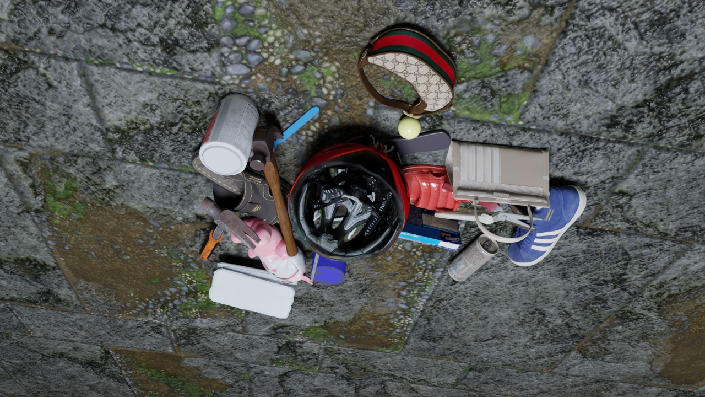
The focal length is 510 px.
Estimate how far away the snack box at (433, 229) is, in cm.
106.0
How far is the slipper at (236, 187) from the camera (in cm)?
102.9
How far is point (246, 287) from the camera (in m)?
1.211
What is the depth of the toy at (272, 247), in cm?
117.4
